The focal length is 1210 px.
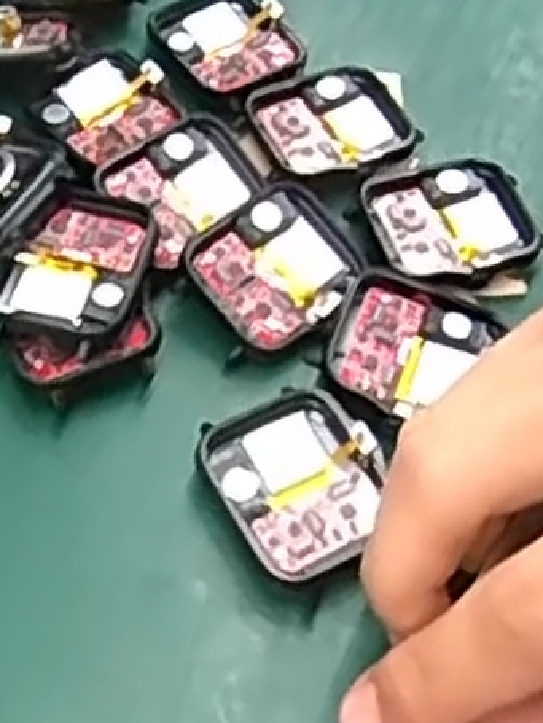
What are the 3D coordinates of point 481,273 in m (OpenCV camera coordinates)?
(0.054, -0.023, 0.313)

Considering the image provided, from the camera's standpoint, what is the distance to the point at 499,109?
36.3 centimetres

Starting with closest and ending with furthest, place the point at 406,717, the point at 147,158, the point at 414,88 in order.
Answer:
the point at 406,717 → the point at 147,158 → the point at 414,88

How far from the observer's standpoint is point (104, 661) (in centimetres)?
26.4

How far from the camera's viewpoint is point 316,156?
33.4cm

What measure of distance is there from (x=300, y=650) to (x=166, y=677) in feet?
0.097

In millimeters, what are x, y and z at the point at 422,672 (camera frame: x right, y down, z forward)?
(27, 56, 227)

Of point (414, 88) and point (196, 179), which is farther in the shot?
point (414, 88)

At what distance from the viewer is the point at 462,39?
0.382 metres

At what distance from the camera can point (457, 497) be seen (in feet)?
0.738

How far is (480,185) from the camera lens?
1.094 feet

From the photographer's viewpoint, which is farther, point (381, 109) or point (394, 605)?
point (381, 109)

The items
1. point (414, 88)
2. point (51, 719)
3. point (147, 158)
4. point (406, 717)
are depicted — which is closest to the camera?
point (406, 717)

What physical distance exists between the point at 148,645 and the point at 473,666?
0.253 feet

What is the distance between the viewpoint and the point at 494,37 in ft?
1.255

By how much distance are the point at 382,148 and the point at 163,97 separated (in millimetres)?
64

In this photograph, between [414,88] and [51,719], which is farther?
[414,88]

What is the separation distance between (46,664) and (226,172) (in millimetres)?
138

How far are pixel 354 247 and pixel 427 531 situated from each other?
110mm

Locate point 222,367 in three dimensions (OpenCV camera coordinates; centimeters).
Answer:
(-1.2, 0.1, 30.0)

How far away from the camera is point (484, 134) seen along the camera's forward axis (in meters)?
0.356

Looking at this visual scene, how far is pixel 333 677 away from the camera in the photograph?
0.267 metres

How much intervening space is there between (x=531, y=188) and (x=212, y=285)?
0.099 metres
